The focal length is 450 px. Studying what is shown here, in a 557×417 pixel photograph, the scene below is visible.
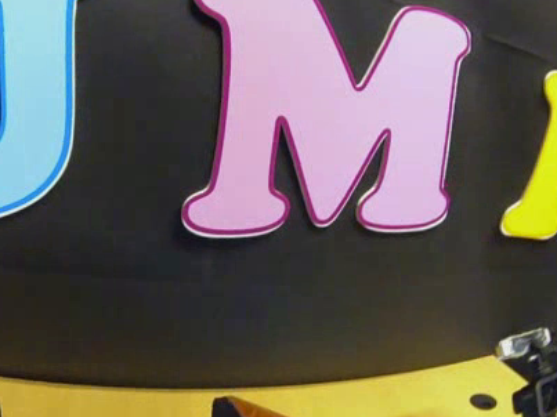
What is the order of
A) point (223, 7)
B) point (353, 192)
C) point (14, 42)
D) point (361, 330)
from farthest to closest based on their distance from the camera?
point (361, 330), point (353, 192), point (223, 7), point (14, 42)

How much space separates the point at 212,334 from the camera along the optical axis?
1.725ft

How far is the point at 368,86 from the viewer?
0.45 meters

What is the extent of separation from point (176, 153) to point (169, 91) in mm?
68

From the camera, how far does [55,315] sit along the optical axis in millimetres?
449

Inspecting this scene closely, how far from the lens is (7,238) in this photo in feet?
1.26

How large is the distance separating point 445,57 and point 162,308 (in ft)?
1.53

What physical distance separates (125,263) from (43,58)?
9.88 inches

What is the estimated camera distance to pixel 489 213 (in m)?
0.57

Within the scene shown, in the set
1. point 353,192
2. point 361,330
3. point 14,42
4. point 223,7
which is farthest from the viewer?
point 361,330

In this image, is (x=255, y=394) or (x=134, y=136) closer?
(x=134, y=136)

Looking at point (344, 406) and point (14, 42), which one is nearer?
point (14, 42)

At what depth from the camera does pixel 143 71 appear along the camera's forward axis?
0.38 meters

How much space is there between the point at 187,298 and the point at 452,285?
0.38m

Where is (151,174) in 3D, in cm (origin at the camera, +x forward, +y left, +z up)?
(41.0, 12.1, 3.7)

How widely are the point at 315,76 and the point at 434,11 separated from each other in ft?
0.63

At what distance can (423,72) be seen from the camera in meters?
0.46

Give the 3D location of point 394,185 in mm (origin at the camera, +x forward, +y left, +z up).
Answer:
(497, -136, 28)

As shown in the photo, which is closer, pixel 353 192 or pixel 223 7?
pixel 223 7

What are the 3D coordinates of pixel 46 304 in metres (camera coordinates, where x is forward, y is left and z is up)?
(0.438, 0.255, -0.128)

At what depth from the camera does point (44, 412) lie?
47.1cm

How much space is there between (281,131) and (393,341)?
1.315 ft

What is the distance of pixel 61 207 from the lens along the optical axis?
0.39 m
